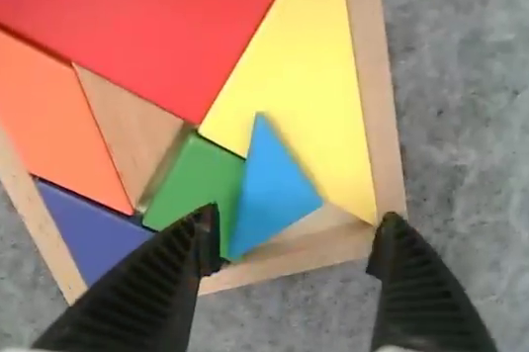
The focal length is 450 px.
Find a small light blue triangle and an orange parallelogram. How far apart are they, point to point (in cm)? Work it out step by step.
Small light blue triangle: pixel (271, 188), depth ≈ 14.5 cm
Orange parallelogram: pixel (32, 105), depth ≈ 13.2 cm
Gap across the image ≈ 7.5 cm
Depth gap = 14.5 − 13.2 = 1.3 cm
Straight-line distance = √(gap across the image² + depth gap²) = √(7.5² + 1.3²) = 7.6 cm
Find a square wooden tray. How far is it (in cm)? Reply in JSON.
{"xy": [364, 59], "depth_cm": 13.4}
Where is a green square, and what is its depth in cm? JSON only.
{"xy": [193, 192], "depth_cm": 14.7}
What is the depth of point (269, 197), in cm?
14.6
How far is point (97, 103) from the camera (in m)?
0.13
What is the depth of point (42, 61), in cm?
12.7
